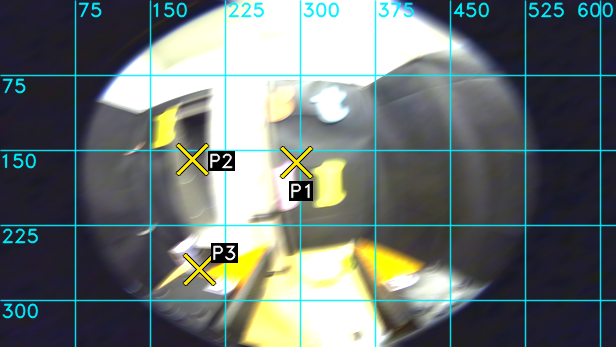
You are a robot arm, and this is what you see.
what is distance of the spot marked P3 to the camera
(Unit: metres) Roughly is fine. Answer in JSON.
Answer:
{"result_m": 0.53}
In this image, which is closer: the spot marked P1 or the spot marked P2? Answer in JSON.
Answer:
{"result": "spot marked P2"}
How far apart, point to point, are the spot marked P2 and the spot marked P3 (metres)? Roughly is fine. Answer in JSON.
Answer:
{"result_m": 0.65}
